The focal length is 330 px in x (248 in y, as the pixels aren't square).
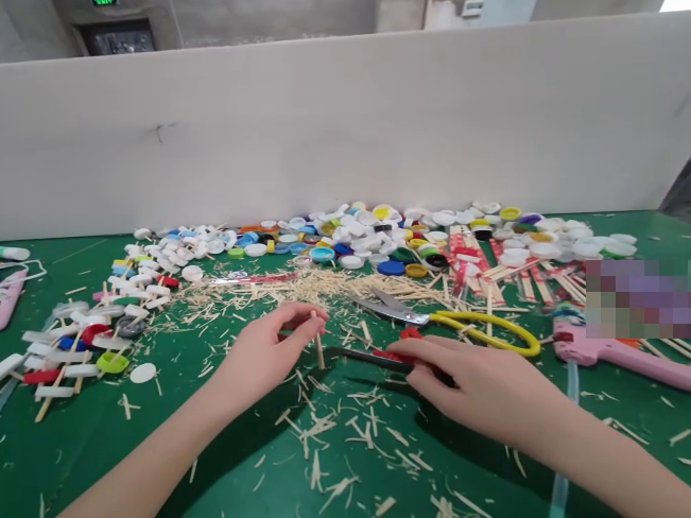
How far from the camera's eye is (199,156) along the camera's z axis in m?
0.54

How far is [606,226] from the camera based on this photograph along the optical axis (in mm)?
716

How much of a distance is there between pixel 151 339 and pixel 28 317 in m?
0.21

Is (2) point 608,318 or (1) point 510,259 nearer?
(1) point 510,259

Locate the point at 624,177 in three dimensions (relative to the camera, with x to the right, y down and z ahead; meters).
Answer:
(0.493, -0.200, 0.702)

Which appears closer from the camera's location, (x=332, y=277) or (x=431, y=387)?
(x=431, y=387)

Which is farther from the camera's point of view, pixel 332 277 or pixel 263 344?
pixel 332 277

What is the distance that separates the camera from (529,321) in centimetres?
45.0

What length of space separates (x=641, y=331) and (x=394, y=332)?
54.8 centimetres

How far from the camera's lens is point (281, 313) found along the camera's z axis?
312 millimetres

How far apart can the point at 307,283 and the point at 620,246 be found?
1.605 ft

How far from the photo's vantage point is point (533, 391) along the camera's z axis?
0.26 meters

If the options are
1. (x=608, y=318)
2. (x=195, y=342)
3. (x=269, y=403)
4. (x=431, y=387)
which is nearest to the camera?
(x=431, y=387)

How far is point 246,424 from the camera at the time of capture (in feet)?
0.98

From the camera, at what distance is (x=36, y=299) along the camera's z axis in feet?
1.45

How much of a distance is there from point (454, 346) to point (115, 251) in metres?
0.62

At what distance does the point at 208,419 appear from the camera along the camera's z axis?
0.24 m

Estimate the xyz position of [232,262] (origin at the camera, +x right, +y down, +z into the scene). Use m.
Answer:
(-0.197, 0.009, 0.547)

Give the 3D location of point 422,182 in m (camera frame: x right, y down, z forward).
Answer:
(0.137, -0.193, 0.660)

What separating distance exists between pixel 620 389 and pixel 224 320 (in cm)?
40.5

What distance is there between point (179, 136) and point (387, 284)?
1.522 ft

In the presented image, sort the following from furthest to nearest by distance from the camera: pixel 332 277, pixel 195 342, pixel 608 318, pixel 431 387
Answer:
pixel 608 318
pixel 332 277
pixel 195 342
pixel 431 387

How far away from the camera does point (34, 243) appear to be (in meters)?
0.59
